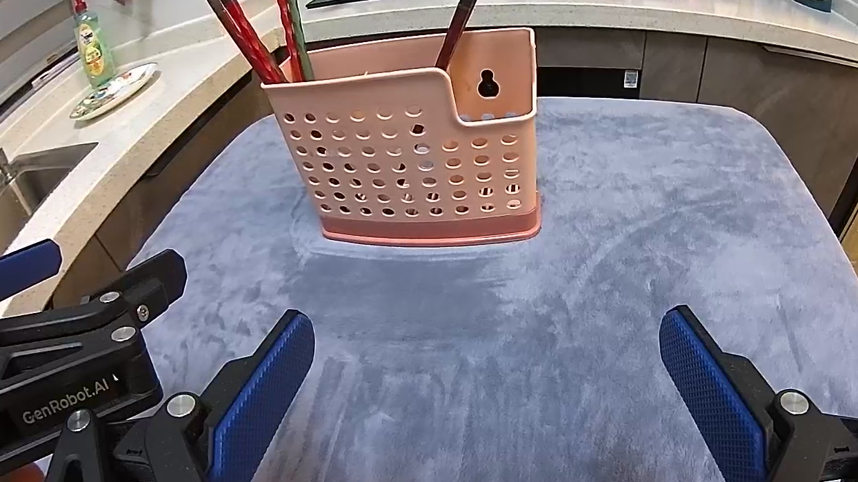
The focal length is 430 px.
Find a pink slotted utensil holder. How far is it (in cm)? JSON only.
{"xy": [405, 153], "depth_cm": 27.9}
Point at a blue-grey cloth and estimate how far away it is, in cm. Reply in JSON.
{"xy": [490, 449], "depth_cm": 20.5}
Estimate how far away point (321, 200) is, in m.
0.322
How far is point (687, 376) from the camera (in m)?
0.096
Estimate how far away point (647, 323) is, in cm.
25.7
